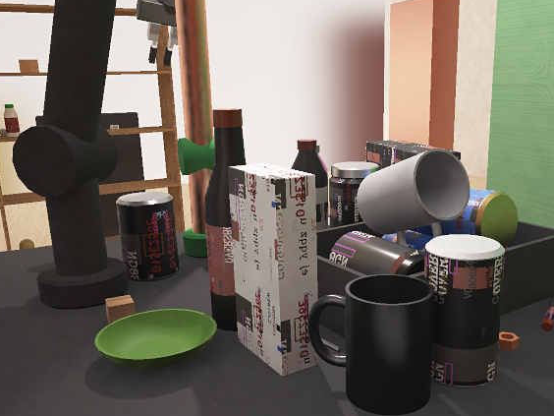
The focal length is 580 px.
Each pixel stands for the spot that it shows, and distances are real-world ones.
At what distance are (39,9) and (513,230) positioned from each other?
81.92 inches

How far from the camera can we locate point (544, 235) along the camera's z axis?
0.70m

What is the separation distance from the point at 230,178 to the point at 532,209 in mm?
777

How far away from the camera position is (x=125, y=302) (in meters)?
0.65

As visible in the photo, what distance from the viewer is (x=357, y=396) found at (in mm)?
462

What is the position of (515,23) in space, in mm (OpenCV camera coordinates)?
(463, -359, 1115)

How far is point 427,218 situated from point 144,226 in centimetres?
36.7

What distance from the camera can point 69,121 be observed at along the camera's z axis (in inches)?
26.45

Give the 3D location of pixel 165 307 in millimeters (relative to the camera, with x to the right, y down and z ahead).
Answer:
(-132, 119, 697)

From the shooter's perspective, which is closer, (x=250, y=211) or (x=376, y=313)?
(x=376, y=313)

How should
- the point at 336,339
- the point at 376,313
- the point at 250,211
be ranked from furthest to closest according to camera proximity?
the point at 336,339, the point at 250,211, the point at 376,313

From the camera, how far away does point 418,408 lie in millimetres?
454

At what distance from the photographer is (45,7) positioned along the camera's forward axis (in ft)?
7.23

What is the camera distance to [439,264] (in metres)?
0.47

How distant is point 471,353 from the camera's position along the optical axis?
0.47 meters

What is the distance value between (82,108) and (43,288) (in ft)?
0.71
